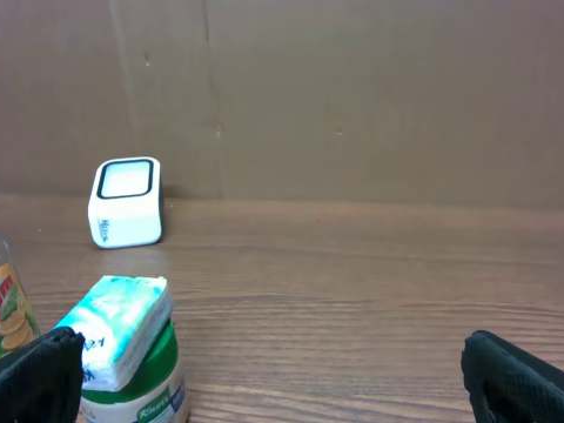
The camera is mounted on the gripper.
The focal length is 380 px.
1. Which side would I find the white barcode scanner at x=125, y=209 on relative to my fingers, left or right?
The white barcode scanner at x=125, y=209? left.
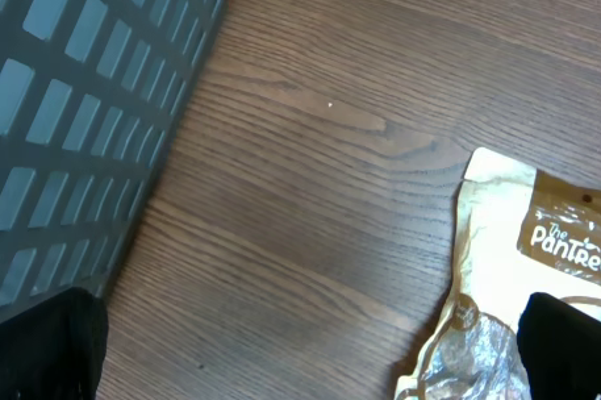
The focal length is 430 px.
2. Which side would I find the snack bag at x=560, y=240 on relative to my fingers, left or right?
The snack bag at x=560, y=240? right.
